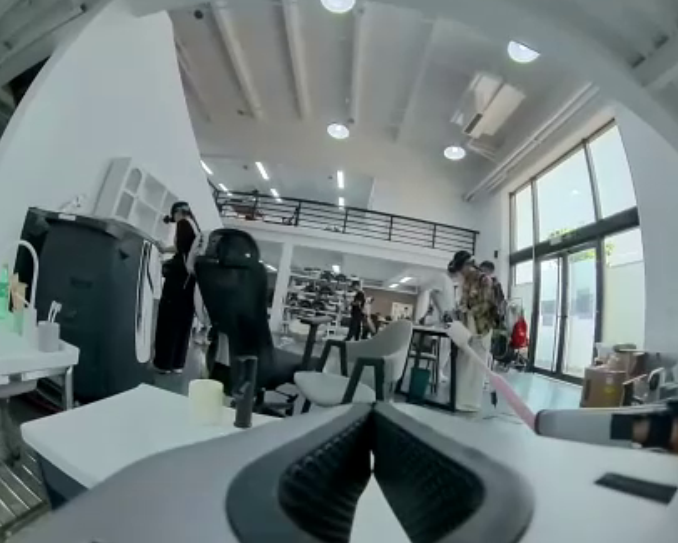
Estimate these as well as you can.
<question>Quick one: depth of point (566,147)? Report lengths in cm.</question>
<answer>Around 337.5 cm.</answer>
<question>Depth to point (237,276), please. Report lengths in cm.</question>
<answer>It's 109.0 cm away.</answer>
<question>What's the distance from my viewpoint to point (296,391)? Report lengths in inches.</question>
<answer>Estimated at 52.4 in.</answer>
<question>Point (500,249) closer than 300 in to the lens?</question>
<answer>Yes</answer>
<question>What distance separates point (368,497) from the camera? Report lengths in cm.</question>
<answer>Depth: 36.3 cm.</answer>
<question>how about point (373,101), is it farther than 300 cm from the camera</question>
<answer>Yes</answer>
